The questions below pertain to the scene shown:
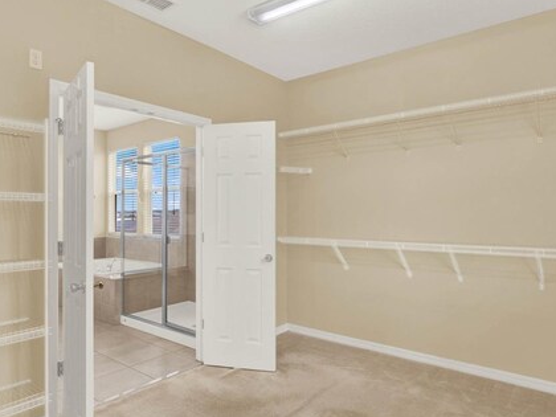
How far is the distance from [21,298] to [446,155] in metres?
3.45

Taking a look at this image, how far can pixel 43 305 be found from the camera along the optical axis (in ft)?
7.67

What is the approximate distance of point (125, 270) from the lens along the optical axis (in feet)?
15.4

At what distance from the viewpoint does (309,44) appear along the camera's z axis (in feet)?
11.8

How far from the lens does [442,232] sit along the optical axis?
11.8 ft

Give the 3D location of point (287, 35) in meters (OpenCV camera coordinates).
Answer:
(0.07, -1.47, 3.39)

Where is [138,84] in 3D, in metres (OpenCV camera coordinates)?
(-1.08, -0.95, 2.95)

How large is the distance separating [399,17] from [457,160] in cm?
128

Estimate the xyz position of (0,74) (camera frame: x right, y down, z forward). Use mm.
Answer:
(-1637, -788, 2203)

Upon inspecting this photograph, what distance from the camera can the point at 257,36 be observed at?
340 centimetres

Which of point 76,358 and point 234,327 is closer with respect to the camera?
point 76,358

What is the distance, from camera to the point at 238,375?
10.7 feet

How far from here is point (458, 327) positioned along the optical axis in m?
3.52

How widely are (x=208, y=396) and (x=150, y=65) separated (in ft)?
8.46

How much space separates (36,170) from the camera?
7.65 feet

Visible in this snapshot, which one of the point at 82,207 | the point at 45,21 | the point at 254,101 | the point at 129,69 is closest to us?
the point at 82,207

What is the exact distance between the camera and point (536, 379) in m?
3.18

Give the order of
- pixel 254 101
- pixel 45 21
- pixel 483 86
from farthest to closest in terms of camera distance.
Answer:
pixel 254 101 > pixel 483 86 > pixel 45 21

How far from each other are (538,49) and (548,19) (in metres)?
0.22

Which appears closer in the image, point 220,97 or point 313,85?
point 220,97

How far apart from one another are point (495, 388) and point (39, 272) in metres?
3.43

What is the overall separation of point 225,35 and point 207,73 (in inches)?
15.0

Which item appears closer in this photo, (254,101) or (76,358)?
(76,358)
